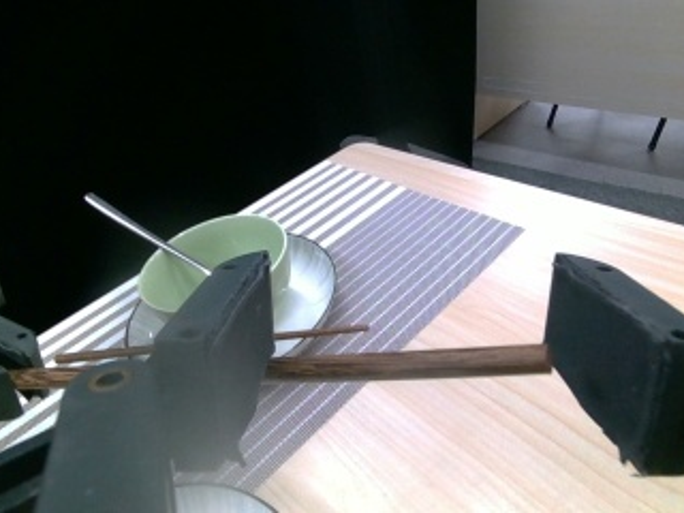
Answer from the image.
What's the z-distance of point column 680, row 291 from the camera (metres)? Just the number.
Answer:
0.331
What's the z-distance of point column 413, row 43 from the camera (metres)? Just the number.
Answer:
1.423
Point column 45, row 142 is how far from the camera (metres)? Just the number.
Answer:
1.101
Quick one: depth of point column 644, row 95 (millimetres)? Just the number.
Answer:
1326
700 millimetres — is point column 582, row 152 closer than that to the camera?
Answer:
Nope
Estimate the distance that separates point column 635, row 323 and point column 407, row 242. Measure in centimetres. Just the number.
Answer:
39.0
